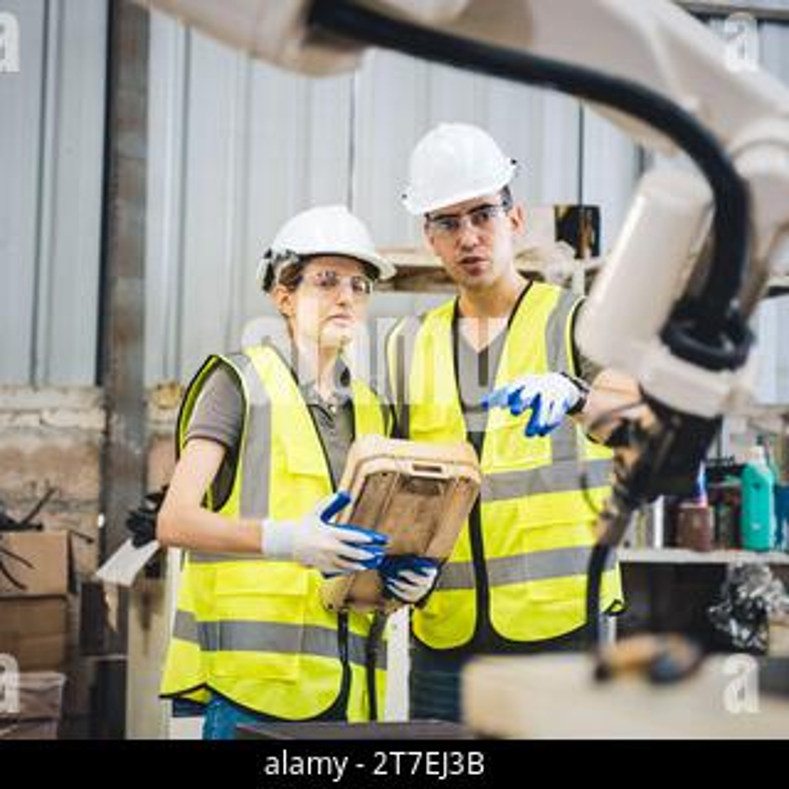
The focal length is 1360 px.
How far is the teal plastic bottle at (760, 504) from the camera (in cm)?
355.3
